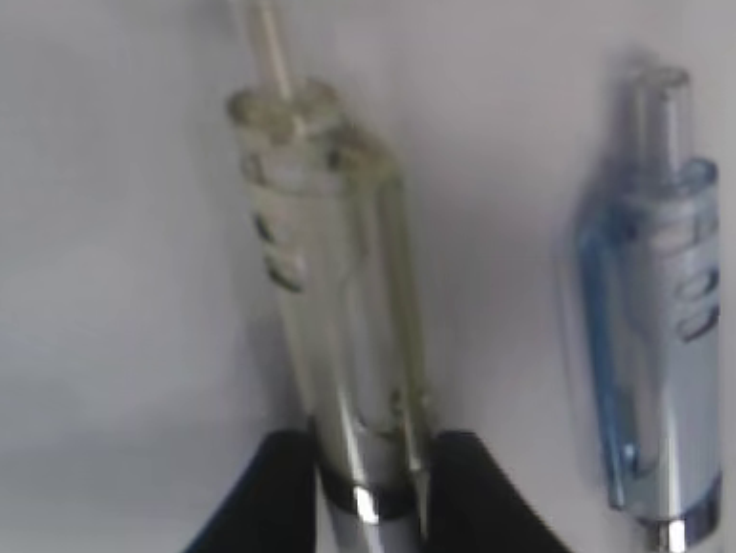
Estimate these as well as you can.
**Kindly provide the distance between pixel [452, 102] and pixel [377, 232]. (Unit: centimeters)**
Roughly 1.7cm

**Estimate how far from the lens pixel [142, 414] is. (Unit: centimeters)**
Roughly 12.0cm

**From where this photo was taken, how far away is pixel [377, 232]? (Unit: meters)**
Roughly 0.107m

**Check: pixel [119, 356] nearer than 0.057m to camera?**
No

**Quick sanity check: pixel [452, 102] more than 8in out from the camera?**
No

